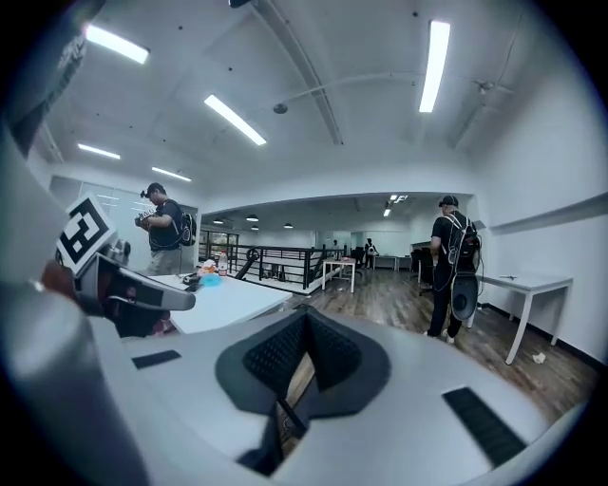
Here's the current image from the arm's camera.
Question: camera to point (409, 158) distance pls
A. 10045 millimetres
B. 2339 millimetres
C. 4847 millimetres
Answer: B.

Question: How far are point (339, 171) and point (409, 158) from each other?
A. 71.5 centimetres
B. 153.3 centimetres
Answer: B.

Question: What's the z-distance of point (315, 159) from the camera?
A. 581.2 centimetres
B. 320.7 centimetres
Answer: B.

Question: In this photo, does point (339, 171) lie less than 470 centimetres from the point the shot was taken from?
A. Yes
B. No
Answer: A.

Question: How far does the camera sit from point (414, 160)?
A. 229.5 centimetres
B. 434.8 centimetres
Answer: A.

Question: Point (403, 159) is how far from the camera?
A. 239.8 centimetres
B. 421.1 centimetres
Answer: A.

